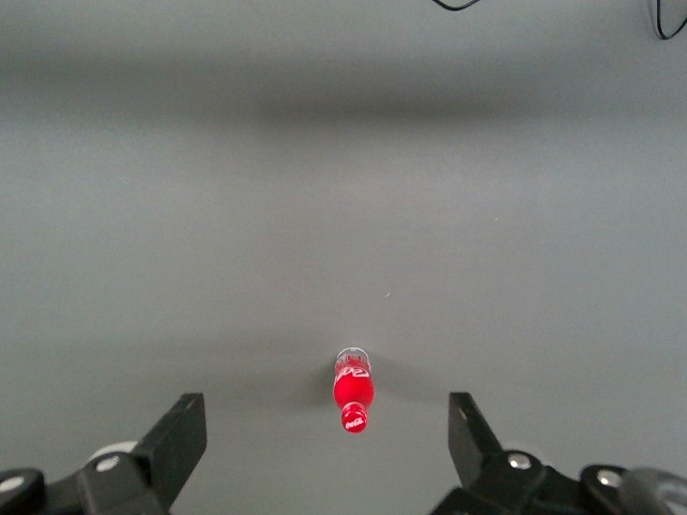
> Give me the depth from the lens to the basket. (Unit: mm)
not in view
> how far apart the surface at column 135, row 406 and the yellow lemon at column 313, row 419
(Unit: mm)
yellow lemon not found
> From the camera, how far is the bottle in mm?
561
